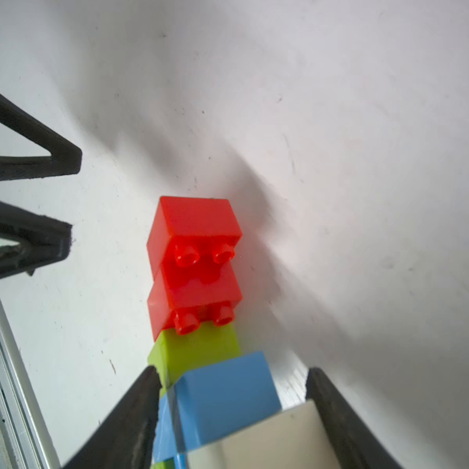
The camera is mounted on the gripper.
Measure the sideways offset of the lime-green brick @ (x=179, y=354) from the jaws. I'd say 0.017 m to the left.
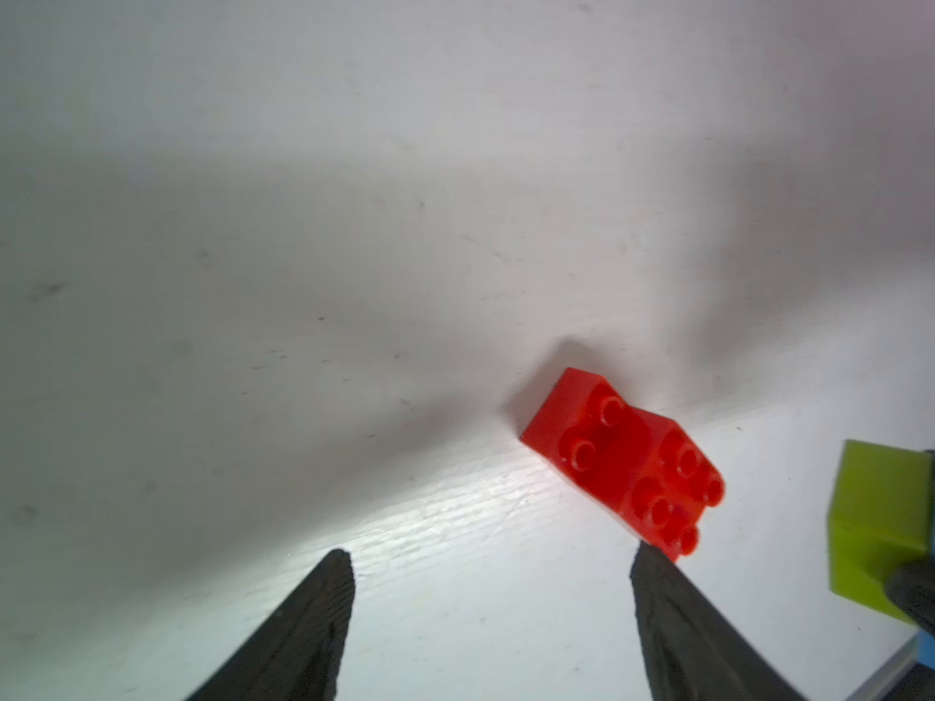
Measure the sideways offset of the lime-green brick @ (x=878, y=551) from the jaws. I'd say 0.110 m to the right.
